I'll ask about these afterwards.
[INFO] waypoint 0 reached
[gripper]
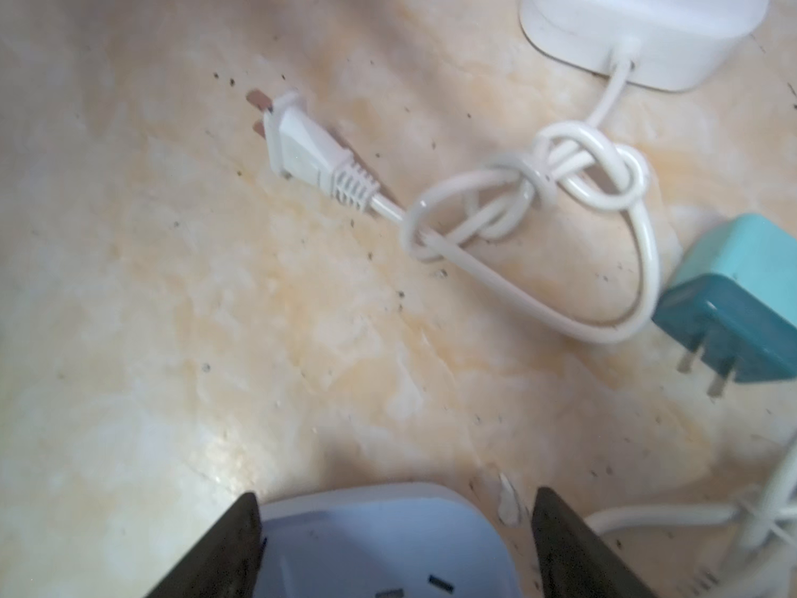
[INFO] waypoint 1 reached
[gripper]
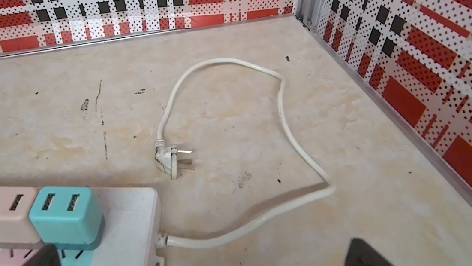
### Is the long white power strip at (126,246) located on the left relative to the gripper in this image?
yep

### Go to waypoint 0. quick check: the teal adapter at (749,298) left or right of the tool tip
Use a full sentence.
To grasp the teal adapter at (749,298), the jaws have to slide right.

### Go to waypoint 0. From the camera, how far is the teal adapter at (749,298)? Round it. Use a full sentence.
The teal adapter at (749,298) appears at a camera distance of 5 in.

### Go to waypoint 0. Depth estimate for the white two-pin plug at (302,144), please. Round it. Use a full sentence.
Looking through the camera, the white two-pin plug at (302,144) is about 5 in away.

